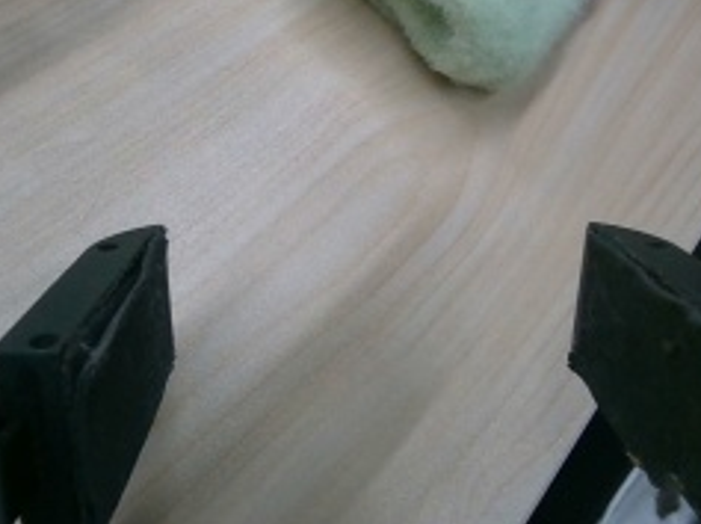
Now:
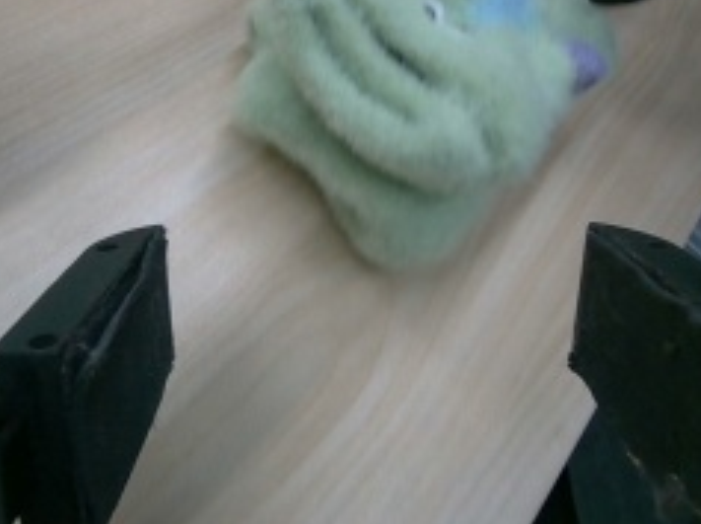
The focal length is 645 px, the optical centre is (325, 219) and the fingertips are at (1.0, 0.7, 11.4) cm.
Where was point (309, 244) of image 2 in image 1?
[388, 77]
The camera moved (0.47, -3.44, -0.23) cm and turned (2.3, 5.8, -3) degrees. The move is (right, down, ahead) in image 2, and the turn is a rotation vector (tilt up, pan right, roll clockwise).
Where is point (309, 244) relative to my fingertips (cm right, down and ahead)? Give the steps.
In image 1: (388, 77)
Lens distortion: small
With the camera's turn undone = (388, 77) rotated by (-2.3, -5.8, 3) degrees = (329, 106)
Disparity in y = 106 - 244 = -138 px
Pixels from centre = 106 - 219 = -113 px
Depth = (focal length * move down - pixels from centre * move ahead) / disparity = (645 * (-3.44) - (-113) * (-0.23)) / (-138) = (-2218.8 - 25.99) / (-138) = -2244.79 / (-138) = 16.3 cm
Right of the camera = (x - centre x) * depth / focal length = (309 - 325) * 16.3 / 645 = -0.4 cm
Down from the camera = (y - centre y) * depth / focal length = (244 - 219) * 16.3 / 645 = 0.6 cm
From the fingertips = (right, down, depth) - fingertips = (-0.4, 0.6, 16.3) - (1.0, 0.7, 11.4) = (-1.4, -0.1, 4.9) cm
Would closing now pinch that exact spot? no
